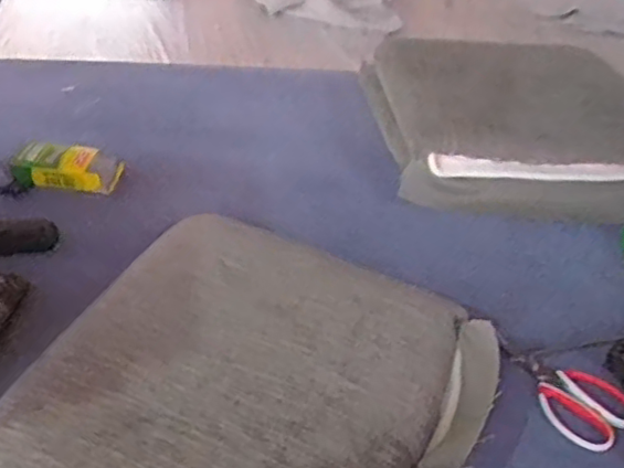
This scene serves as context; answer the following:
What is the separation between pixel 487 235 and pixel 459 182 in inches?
4.05

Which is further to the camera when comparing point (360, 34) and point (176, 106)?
point (360, 34)

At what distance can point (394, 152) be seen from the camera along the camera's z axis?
3.615 feet

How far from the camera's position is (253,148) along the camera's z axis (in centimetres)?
109.5

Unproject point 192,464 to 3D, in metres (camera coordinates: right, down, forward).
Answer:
(-0.104, 0.200, 0.591)

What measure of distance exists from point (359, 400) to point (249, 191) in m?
0.460

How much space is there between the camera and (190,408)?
0.635 metres

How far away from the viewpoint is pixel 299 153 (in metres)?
1.118

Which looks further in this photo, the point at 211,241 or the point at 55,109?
the point at 55,109

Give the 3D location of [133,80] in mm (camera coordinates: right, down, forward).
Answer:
(-297, -256, 1127)

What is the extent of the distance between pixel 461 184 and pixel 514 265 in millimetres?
161

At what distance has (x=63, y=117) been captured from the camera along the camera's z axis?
1130mm

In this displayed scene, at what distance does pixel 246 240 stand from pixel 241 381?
0.211 metres

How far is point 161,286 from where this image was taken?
29.73 inches

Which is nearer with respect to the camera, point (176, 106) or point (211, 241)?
point (211, 241)

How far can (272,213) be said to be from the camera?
1046mm

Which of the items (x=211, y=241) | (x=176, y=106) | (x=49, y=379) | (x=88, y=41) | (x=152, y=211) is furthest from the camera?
(x=88, y=41)

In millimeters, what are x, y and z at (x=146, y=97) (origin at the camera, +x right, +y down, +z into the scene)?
(-270, -222, 1108)

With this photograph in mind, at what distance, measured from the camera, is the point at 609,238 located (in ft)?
3.502

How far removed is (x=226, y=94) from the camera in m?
1.127

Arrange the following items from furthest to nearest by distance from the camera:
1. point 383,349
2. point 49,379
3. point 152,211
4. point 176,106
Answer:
1. point 176,106
2. point 152,211
3. point 383,349
4. point 49,379

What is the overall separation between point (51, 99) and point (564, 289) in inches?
35.08

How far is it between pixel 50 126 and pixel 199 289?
0.543 meters
